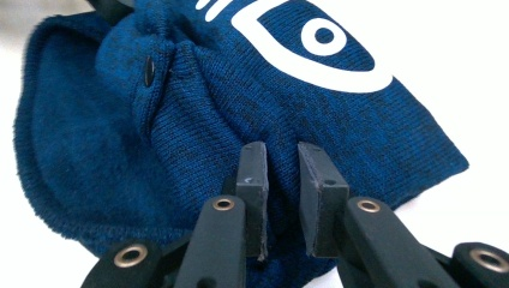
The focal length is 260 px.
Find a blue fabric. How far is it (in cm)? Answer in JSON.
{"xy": [127, 147], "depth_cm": 11.8}
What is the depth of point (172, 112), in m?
0.104
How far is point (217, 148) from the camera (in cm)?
9.7
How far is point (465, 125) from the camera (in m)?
0.160
